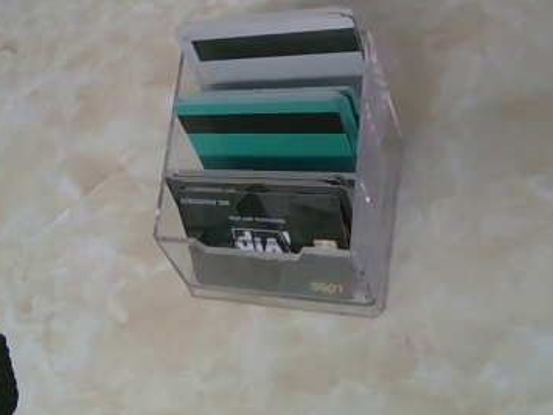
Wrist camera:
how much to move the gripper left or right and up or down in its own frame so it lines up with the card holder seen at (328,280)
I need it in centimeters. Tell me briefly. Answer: Move the gripper 1.2 cm right and 11.3 cm down.
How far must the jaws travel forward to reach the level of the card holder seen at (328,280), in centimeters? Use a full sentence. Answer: To be level with the card holder seen at (328,280), the gripper must still advance 15.3 cm.
